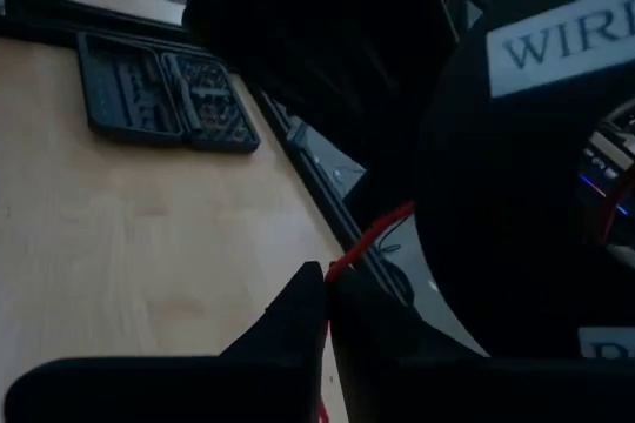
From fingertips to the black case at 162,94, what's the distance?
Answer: 382 millimeters
